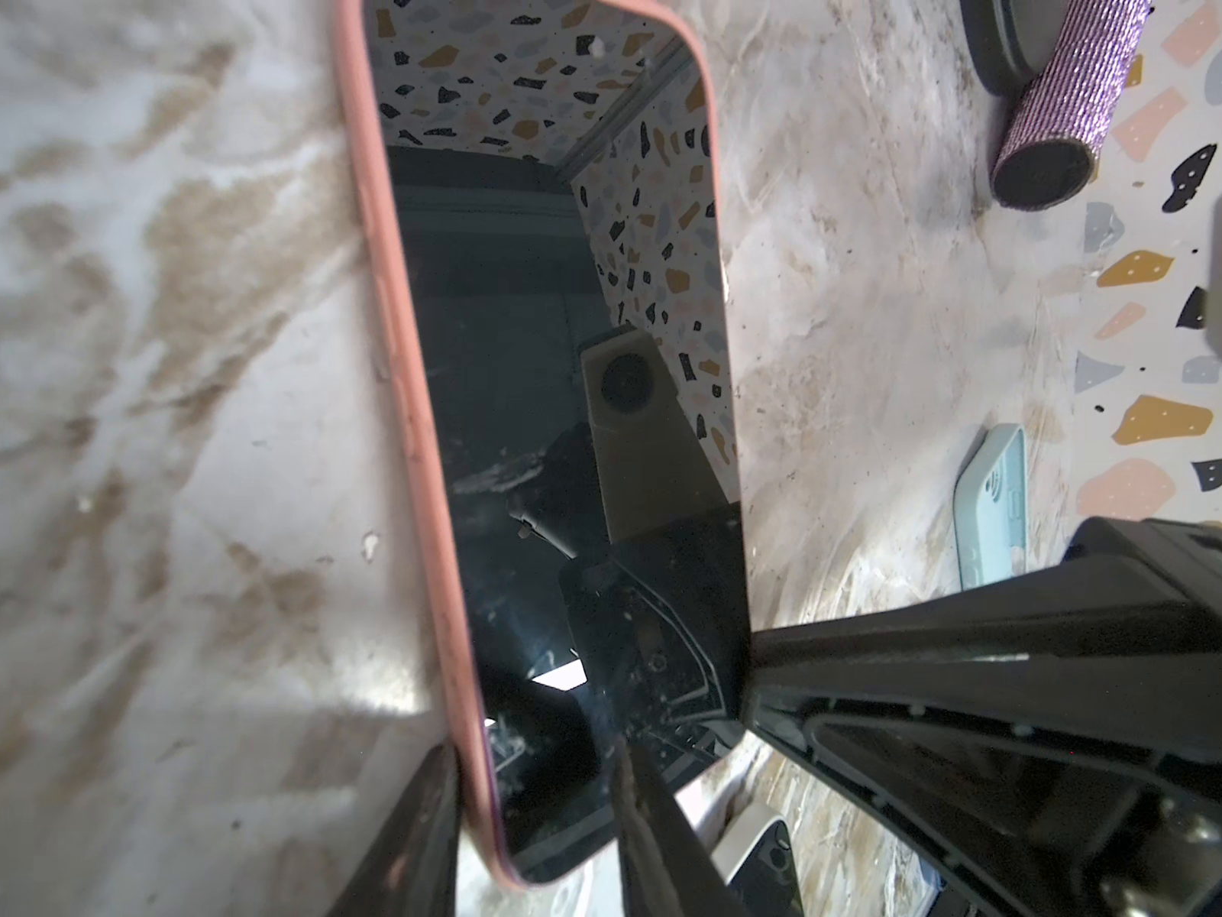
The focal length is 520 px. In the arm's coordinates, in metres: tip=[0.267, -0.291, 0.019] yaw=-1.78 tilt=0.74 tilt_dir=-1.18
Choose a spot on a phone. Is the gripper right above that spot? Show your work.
Phone: pixel (551, 358)
Spot straight below the gripper: (513, 766)
Error right in the picture ≈ 0.011 m
Error up in the picture ≈ 0.073 m
Picture right, in the arm's axes = (cos(yaw), sin(yaw)) = (cos(-1.78), sin(-1.78)) = (-0.208, -0.978)
Picture up, in the arm's axes = (-sin(yaw), cos(yaw)) = (0.978, -0.208)
Move = error right × picture right + error up × picture up = 0.011 × (-0.208, -0.978) + 0.073 × (0.978, -0.208) = (0.069, -0.026) m
Target = tip + move = (0.267, -0.291) + (0.069, -0.026) = (0.336, -0.317) m
Distance to move = √(0.069² + (-0.026)²) = 0.074 m
Lined up (within 0.02 m)? 0.074 ≥ 0.02, so no
